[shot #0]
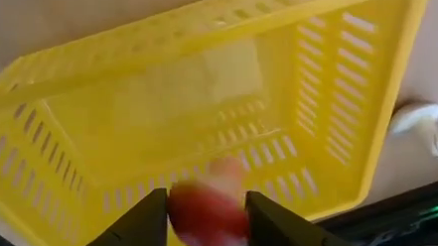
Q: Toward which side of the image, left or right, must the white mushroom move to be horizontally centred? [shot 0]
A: Left.
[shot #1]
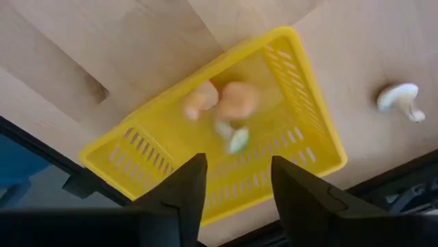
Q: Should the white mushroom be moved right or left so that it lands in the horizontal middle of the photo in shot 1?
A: Left.
